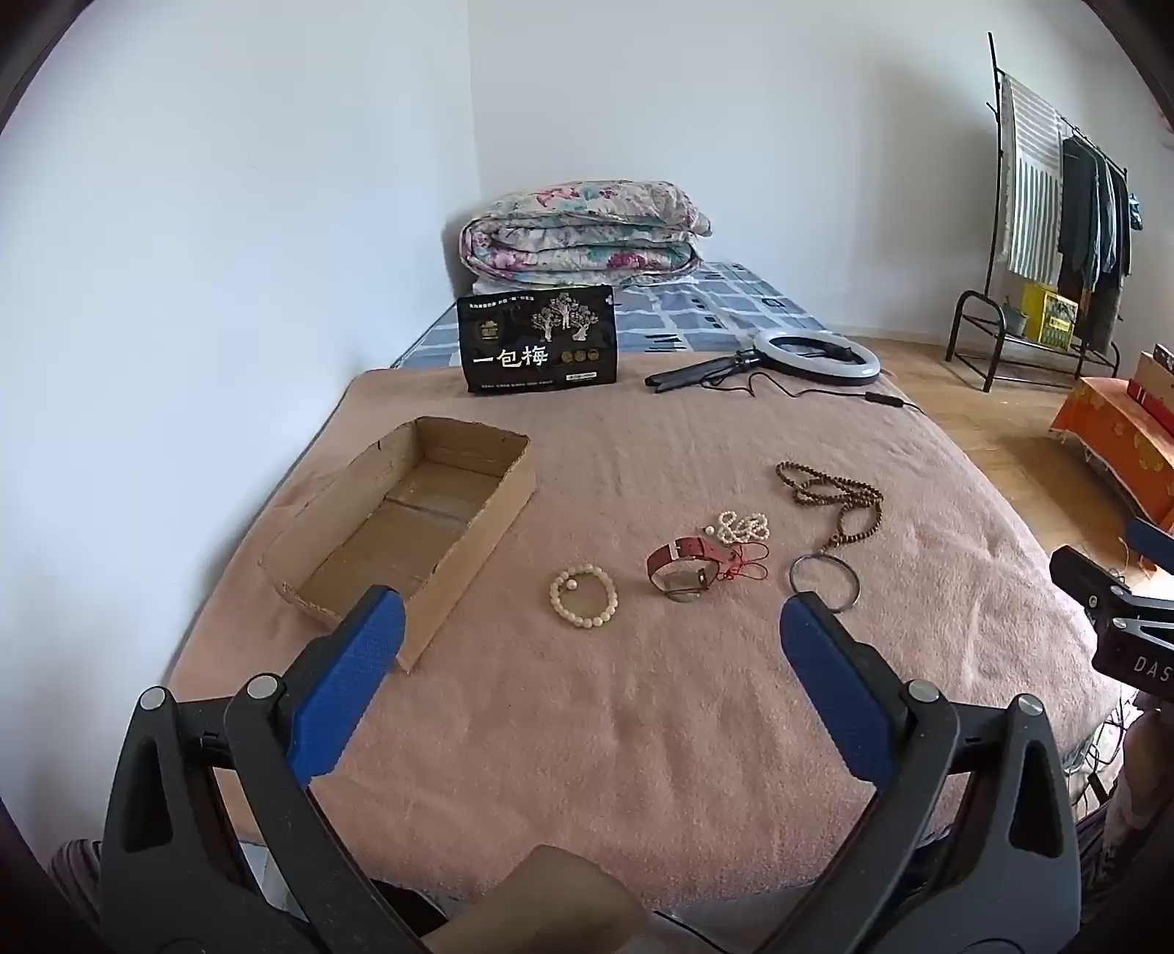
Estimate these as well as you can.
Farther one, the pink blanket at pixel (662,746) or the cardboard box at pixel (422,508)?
The cardboard box.

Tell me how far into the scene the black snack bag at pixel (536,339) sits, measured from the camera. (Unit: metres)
~0.65 m.

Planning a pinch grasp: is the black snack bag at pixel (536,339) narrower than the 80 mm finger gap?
Nope.

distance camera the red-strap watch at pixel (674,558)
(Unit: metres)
~0.33 m.

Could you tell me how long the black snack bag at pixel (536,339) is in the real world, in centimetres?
~23 cm.

